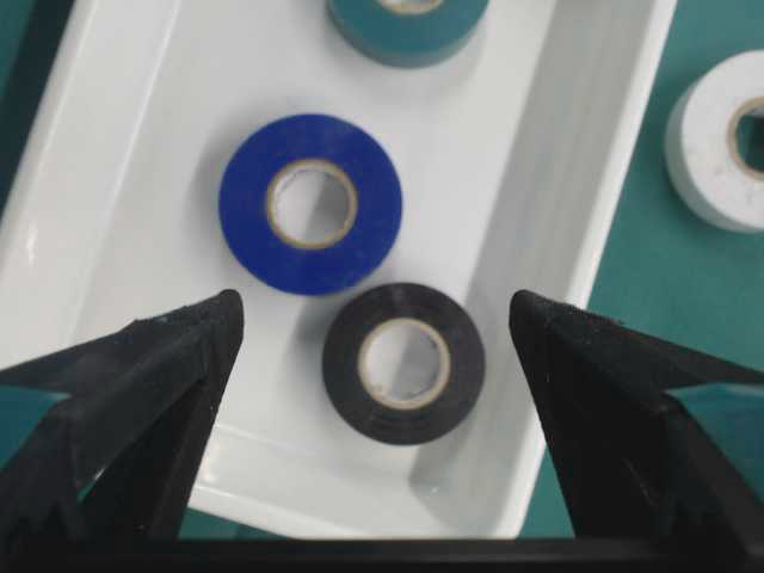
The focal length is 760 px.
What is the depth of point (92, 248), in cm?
32.0
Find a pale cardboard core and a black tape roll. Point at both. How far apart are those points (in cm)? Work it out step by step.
Pale cardboard core: at (404, 358), depth ≈ 32.4 cm
Black tape roll: at (414, 303), depth ≈ 30.6 cm
Gap in the image plane ≈ 2.4 cm
Depth gap = 32.4 − 30.6 = 1.8 cm
Straight-line distance = √(gap in the image plane² + depth gap²) = √(2.4² + 1.8²) = 3.0 cm
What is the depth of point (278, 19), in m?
0.330
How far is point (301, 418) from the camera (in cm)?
32.3
